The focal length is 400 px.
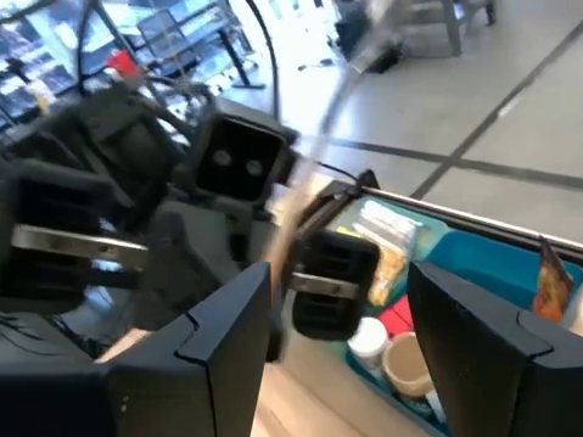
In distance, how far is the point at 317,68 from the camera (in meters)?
4.358

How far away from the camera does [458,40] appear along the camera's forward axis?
3214 mm

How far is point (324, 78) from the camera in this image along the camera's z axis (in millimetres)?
4079

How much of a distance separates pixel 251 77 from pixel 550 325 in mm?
5085

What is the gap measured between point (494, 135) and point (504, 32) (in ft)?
5.200

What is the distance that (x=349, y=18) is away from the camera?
350.4 centimetres

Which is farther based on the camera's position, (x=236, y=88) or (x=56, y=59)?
(x=236, y=88)

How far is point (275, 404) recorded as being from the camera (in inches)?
22.05

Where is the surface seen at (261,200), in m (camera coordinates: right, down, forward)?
(-0.017, -0.010, 0.221)

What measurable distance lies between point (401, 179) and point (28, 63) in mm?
3660

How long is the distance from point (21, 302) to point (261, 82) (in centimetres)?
492.1

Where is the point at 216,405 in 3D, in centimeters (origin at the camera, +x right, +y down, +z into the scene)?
(-1.2, 3.0, 6.4)

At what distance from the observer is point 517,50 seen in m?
2.870

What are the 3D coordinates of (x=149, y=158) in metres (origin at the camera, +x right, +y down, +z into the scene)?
(-0.089, -0.038, 0.253)

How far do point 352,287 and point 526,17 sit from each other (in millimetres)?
3997

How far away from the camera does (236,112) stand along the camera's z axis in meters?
0.202

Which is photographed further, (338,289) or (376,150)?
(376,150)

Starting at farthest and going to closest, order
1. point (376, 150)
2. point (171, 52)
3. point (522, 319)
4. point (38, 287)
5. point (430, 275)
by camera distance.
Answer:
point (171, 52), point (376, 150), point (38, 287), point (430, 275), point (522, 319)

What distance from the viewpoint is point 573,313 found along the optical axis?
0.460 meters

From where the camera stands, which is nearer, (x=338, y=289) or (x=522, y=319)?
(x=522, y=319)

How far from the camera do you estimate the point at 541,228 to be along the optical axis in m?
1.615

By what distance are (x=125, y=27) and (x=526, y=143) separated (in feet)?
13.073

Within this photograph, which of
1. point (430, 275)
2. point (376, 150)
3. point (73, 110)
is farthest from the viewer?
point (376, 150)
